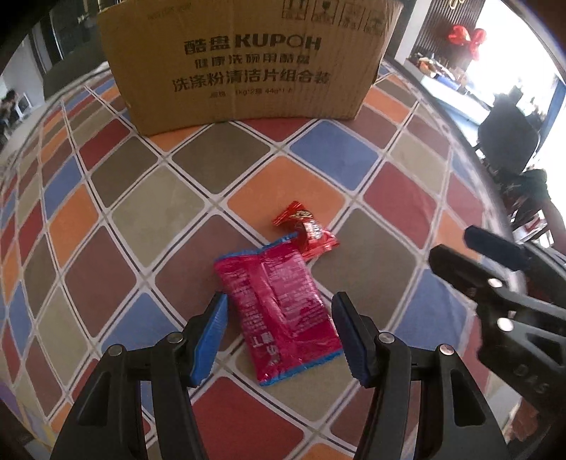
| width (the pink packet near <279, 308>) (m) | 0.046 |
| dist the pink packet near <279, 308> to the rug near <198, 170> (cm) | 12.5 |
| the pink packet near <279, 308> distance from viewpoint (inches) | 4.5 |
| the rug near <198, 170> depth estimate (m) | 0.163 |
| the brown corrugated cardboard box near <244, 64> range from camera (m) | 0.127 |
